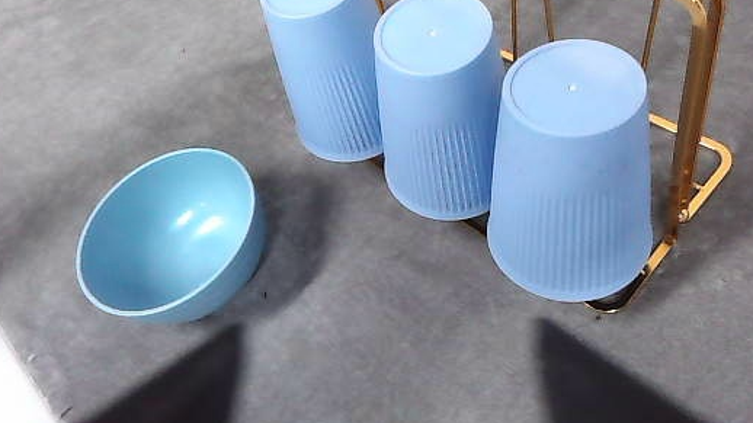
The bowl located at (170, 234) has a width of 11.8 cm.
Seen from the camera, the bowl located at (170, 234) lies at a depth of 45.3 cm.
